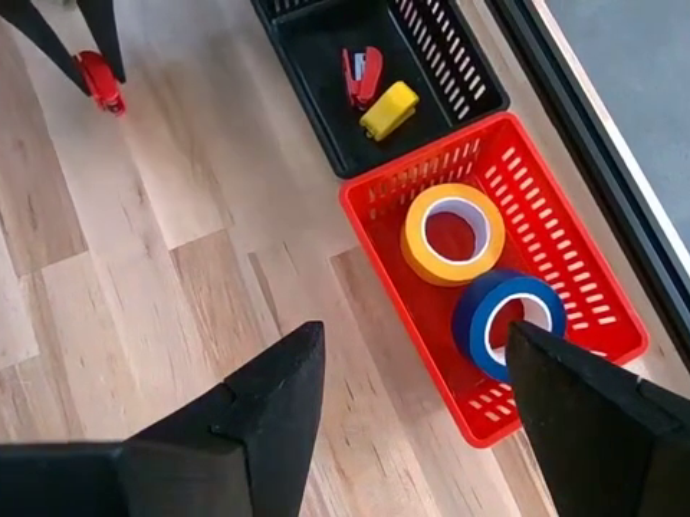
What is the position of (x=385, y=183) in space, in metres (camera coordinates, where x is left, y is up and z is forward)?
(-0.024, 0.043, 0.263)

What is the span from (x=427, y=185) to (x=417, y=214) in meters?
0.03

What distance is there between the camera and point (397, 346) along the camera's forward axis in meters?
0.29

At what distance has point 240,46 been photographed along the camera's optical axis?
1.090 feet

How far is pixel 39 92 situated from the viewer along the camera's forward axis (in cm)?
32.1

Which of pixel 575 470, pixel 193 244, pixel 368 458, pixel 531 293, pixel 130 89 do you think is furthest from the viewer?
pixel 130 89

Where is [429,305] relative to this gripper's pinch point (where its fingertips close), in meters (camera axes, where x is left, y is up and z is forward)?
(-0.036, -0.011, 0.183)

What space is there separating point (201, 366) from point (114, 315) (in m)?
0.06

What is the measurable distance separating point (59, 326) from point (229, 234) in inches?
4.48

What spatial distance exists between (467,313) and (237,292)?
0.14 meters

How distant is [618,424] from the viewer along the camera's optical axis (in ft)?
0.20

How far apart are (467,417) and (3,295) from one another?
0.29 m

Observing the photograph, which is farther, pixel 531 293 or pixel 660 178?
pixel 660 178

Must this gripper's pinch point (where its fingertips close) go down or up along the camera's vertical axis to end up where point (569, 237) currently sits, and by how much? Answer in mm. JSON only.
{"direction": "up", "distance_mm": 30}

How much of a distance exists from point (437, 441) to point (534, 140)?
0.707 ft

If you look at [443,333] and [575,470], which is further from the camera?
[443,333]

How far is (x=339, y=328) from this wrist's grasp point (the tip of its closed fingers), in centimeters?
18.7

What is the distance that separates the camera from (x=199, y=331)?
290 millimetres

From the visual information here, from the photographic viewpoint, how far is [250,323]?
0.29 metres

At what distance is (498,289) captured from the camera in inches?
9.87

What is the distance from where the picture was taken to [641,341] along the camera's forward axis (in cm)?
23.3

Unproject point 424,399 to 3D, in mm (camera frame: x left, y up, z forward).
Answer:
(-50, -87, 284)

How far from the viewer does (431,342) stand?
28.7cm

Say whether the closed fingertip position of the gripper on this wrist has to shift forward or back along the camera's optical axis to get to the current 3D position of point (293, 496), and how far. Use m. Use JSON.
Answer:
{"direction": "back", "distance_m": 0.027}

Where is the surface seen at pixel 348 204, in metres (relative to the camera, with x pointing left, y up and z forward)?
(-0.002, 0.029, 0.247)

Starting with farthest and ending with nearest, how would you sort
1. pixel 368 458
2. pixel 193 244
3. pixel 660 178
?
1. pixel 660 178
2. pixel 193 244
3. pixel 368 458
